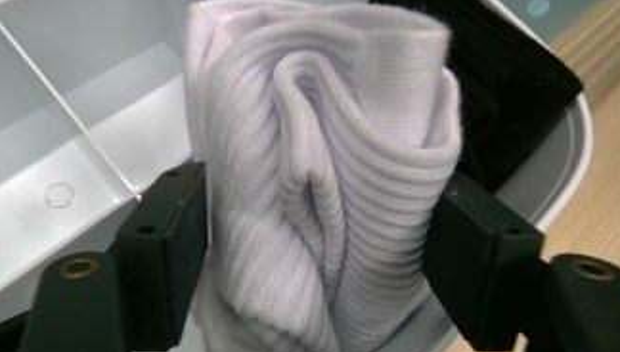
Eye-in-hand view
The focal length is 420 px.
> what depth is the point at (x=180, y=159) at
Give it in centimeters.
That's 17.6 centimeters.
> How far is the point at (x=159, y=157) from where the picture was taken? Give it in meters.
0.174 meters.
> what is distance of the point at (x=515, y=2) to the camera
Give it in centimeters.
21.5 centimeters from the camera.
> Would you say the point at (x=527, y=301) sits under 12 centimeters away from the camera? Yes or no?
yes
